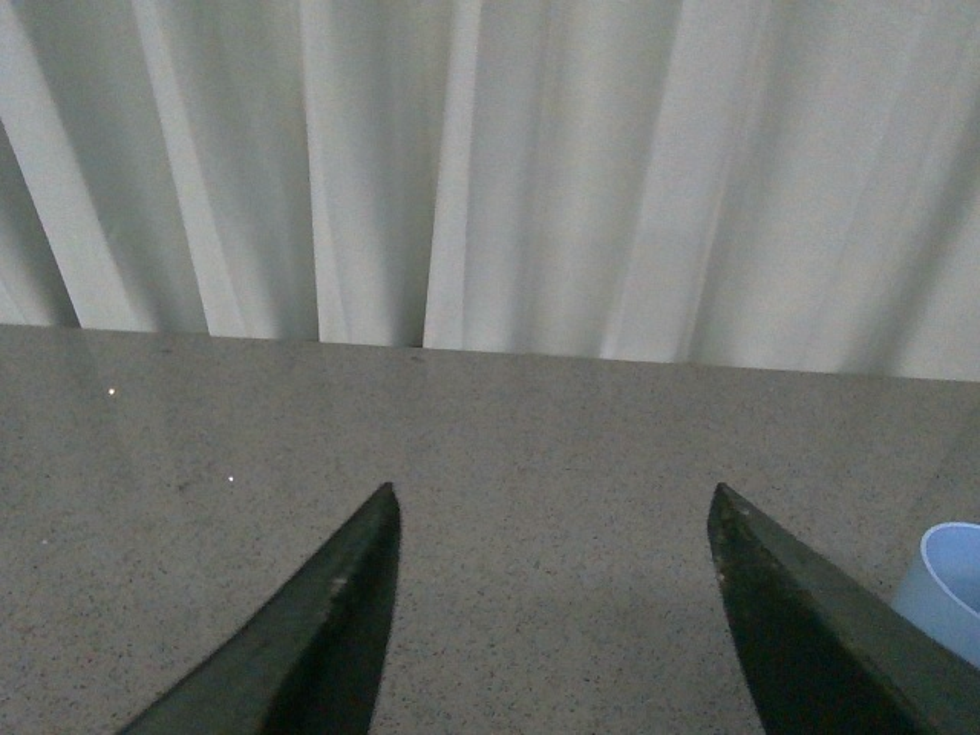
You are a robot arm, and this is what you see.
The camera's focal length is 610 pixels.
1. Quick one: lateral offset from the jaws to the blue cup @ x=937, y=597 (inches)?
8.6 inches right.
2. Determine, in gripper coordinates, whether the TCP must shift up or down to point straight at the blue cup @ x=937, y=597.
Down.
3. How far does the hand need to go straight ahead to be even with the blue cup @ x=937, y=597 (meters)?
0.131 meters.
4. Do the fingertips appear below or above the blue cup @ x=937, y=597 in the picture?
Above.
